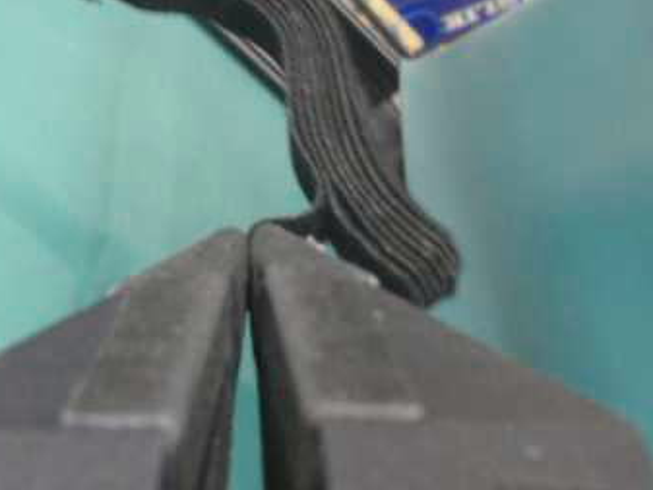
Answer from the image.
Prompt: Compared with the spot at pixel <74, 347>, is the spot at pixel <601, 345> closer to the camera? Write 1 for yes and 0 for no.
Response: 0

Prompt: Find out if the spot at pixel <152, 132> is farther than 30cm from the camera
Write 1 for yes and 0 for no.
Response: 1

Prompt: Depth to the spot at pixel <508, 293>, please. I need it in centimetres.
Response: Around 71.8cm

Prompt: Does the gap between the lens and the spot at pixel <119, 374> exceed 20cm? Write 1 for yes and 0 for no.
Response: 0

